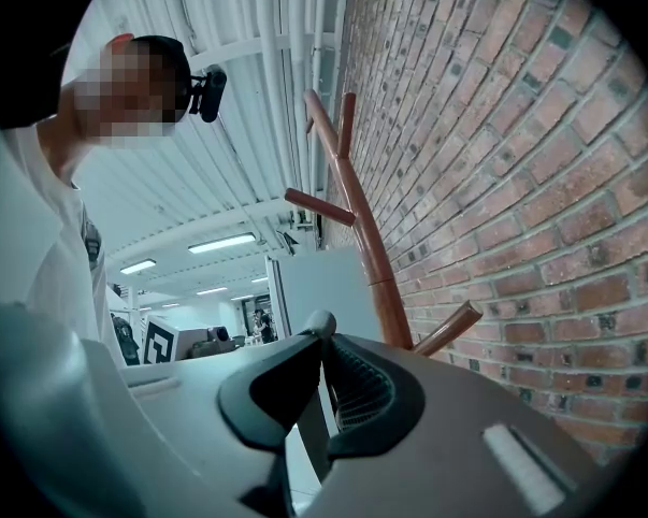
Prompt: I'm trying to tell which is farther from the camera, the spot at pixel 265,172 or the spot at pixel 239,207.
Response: the spot at pixel 239,207

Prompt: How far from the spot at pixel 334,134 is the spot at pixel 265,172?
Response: 1.99m

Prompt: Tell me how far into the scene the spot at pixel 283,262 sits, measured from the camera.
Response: 0.78m

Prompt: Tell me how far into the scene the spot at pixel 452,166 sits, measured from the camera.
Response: 0.31m

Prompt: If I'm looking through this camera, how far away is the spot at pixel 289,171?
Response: 1.50m

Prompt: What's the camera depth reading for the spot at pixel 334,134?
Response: 0.23m

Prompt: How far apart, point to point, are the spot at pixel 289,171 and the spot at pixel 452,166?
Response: 1.51m

